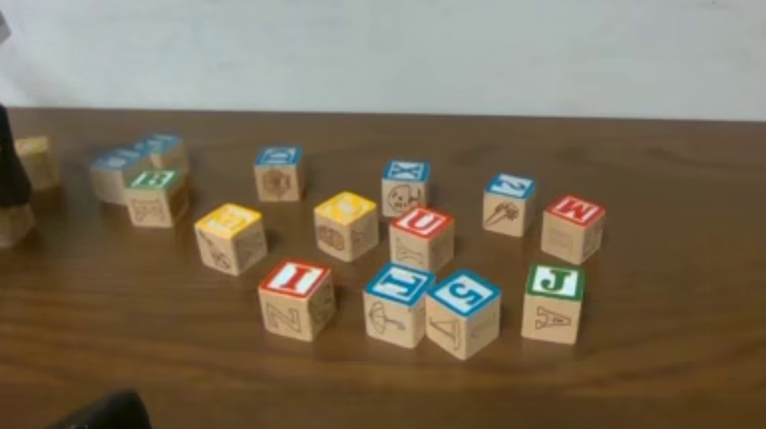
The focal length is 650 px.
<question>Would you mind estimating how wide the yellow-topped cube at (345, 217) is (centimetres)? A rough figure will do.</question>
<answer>Somewhere near 4 cm.</answer>
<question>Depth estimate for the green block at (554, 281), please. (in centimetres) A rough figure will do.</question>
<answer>Estimated at 35 cm.</answer>
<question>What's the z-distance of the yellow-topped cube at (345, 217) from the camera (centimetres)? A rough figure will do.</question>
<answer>Somewhere near 40 cm.</answer>
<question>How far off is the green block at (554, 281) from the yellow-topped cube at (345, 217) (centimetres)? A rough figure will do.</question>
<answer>My estimate is 14 cm.</answer>
